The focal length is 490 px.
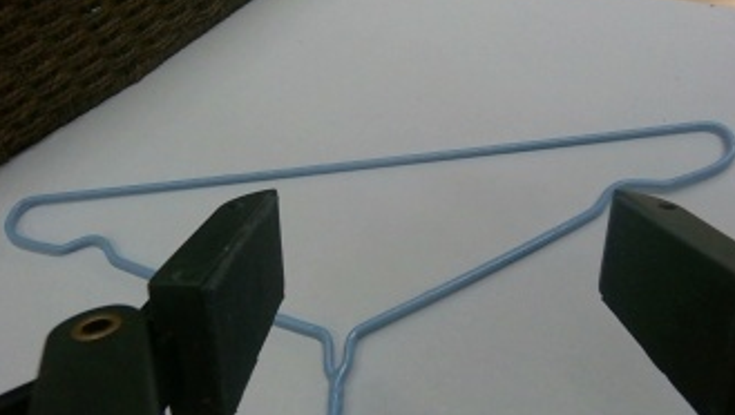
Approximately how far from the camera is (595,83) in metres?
0.28

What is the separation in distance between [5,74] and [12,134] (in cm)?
3.8

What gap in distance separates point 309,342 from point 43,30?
26.5 cm

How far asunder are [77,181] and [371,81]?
0.19 metres

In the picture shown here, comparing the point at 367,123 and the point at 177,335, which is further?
the point at 367,123

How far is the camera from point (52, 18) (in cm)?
31.4

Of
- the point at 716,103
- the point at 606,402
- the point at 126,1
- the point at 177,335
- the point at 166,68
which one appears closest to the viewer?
the point at 177,335

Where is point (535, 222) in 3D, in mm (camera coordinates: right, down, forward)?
(79, 7, 225)

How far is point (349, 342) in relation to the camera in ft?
0.67

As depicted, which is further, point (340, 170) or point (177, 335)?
point (340, 170)

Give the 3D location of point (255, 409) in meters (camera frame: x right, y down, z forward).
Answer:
(-0.044, 0.080, 0.195)

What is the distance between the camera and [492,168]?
0.25 m

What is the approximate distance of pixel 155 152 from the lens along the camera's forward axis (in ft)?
1.01

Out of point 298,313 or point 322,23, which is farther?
point 322,23

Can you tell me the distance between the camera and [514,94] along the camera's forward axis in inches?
11.20

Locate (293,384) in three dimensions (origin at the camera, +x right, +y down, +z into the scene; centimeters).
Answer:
(-2.9, 7.1, 19.8)

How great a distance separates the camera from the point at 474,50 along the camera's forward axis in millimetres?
320

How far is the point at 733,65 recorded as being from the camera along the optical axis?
266 millimetres

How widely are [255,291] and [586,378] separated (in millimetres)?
144

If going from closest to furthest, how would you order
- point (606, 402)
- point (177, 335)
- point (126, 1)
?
1. point (177, 335)
2. point (606, 402)
3. point (126, 1)

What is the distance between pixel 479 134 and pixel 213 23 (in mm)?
250

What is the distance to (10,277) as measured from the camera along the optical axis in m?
0.26

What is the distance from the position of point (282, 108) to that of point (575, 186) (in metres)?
0.18
